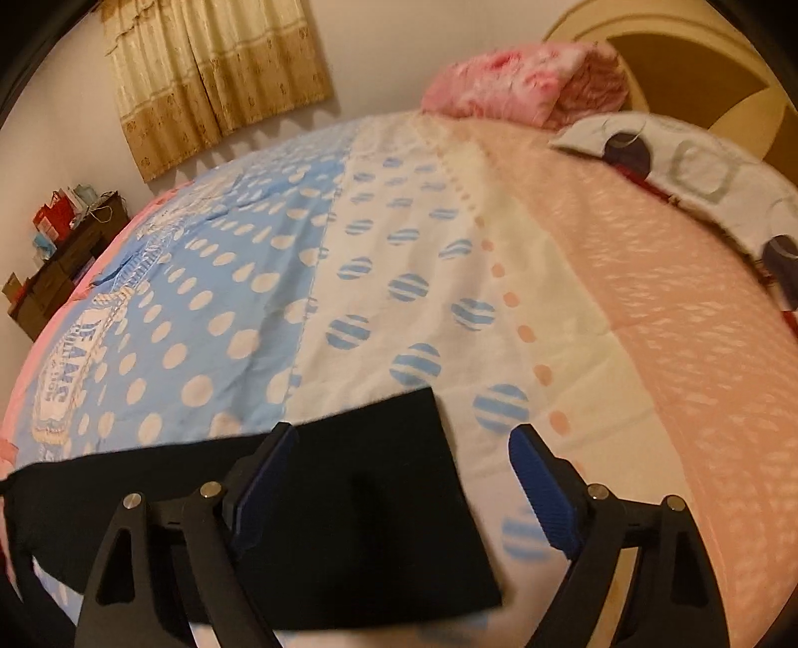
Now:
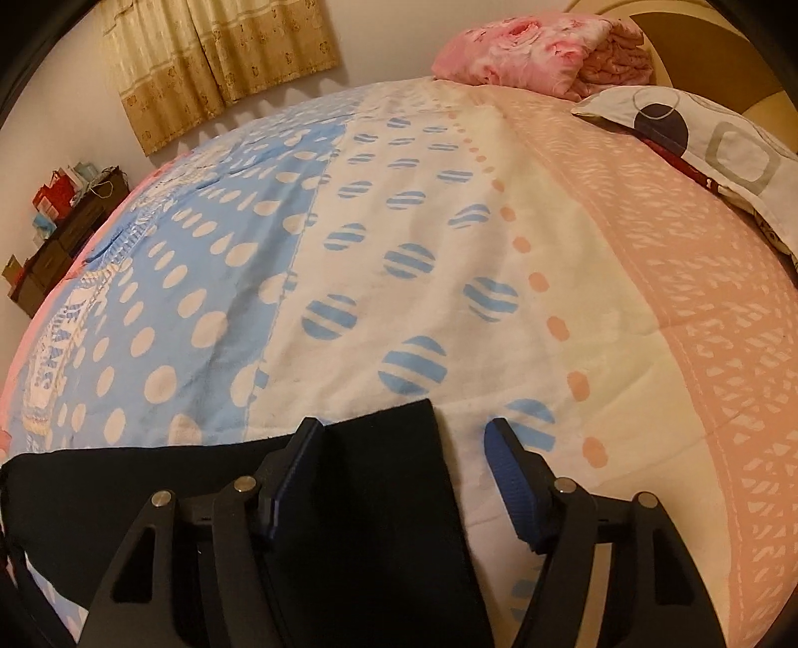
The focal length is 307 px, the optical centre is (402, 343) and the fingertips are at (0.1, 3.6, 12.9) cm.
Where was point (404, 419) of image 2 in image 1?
[411, 401]
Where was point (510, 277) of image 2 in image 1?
[488, 297]
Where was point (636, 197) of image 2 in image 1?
[600, 221]
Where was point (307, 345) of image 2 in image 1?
[331, 353]
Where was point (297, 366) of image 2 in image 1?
[324, 369]
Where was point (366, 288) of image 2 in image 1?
[375, 309]
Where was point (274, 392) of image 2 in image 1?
[306, 390]
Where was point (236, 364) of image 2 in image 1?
[270, 370]
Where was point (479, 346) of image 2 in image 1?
[465, 349]
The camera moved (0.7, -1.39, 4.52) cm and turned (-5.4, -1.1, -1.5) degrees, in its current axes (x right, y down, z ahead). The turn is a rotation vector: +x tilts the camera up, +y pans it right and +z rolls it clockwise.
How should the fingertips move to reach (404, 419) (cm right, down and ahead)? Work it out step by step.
Same point in image 1: (411, 401)
Lens distortion: small
Without the rotation = (411, 401) rotated by (5.4, 1.1, 1.5) degrees = (416, 372)
Parallax in y = 372 − 419 = -47 px
Pixels from centre = 372 − 343 = 29 px
Depth = (focal length × move down − pixels from centre × move ahead) / parallax = (307 × (-1.39) − 29 × 4.52) / (-47) = (-426.73 − 131.08) / (-47) = -557.81 / (-47) = 11.9 cm
Right of the camera = (x − centre x) × depth / focal length = (404 − 402) × 11.9 / 307 = 0.1 cm
Down from the camera = (y − centre y) × depth / focal length = (419 − 343) × 11.9 / 307 = 2.9 cm
From the fingertips = (right, down, depth) − fingertips = (0.1, 2.9, 11.9) − (0.1, 3.6, 12.9) = (0.0, -0.7, -1.0) cm
Between the fingers? yes
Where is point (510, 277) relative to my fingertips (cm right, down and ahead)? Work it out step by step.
Same point in image 1: (488, 297)
Lens distortion: too large to triangulate
Depth ≈ 15.8 cm
Right of the camera ≈ 5.9 cm
Down from the camera ≈ -3.6 cm
From the fingertips = (right, down, depth) − fingertips = (5.9, -3.6, 15.8) − (0.1, 3.6, 12.9) = (5.8, -7.2, 2.9) cm
Between the fingers? no
